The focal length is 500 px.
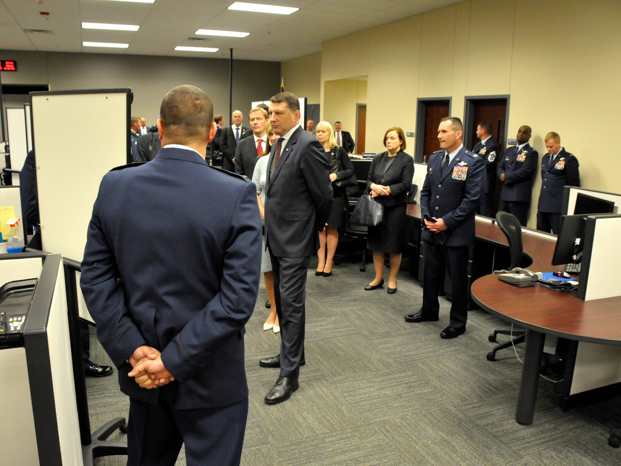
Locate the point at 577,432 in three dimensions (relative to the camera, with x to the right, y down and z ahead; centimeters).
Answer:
(128, 96, 241)

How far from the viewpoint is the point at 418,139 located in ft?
27.1

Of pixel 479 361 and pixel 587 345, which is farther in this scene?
pixel 479 361

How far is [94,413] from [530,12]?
20.6 feet

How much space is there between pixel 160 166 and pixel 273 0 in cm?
675

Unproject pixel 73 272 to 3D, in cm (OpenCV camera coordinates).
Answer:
(-91, 15, 192)

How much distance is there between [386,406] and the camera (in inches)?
103

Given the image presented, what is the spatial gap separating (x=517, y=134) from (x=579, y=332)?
15.8 ft

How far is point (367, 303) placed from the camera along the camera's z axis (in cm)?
422

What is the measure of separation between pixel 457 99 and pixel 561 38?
5.82 feet

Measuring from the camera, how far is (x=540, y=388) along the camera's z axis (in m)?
2.83

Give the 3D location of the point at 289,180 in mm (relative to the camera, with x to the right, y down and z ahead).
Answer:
(-109, -272, 2601)

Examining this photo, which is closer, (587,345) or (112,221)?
(112,221)

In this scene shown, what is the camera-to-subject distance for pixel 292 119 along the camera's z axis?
8.63 feet

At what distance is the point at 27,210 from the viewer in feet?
9.14

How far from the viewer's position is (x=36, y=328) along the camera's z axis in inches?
35.6

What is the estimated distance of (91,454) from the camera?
1979mm

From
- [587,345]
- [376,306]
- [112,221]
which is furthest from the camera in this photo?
[376,306]

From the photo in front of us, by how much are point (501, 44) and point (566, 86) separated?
1.19 m

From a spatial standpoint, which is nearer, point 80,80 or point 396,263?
point 396,263

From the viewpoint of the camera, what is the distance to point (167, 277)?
125 cm

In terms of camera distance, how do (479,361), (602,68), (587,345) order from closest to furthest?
(587,345)
(479,361)
(602,68)

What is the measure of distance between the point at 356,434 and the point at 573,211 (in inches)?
86.1
